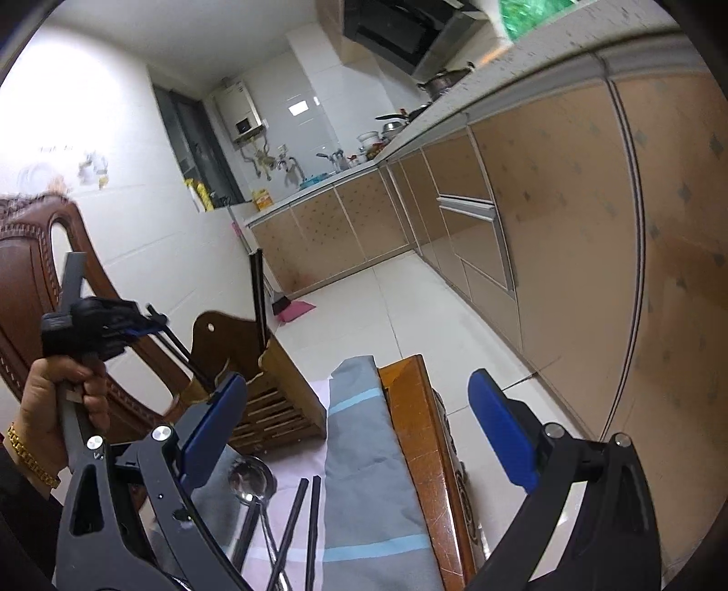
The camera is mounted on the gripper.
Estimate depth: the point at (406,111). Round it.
185 centimeters.

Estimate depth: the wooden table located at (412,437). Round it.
28 centimeters.

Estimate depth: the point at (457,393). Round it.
82 centimeters.

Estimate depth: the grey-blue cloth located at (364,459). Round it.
26 centimeters.

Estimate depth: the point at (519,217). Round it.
50 centimeters.

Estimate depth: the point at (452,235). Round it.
99 centimeters.

